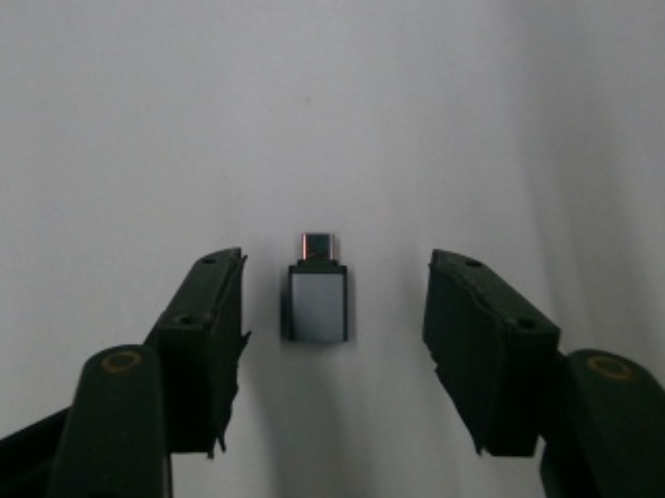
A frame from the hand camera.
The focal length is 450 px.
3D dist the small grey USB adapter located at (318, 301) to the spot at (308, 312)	0.4 centimetres
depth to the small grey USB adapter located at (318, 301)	11.0 centimetres
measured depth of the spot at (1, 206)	11.4 centimetres
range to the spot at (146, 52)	12.2 centimetres
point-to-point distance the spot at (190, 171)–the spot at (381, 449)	8.6 centimetres
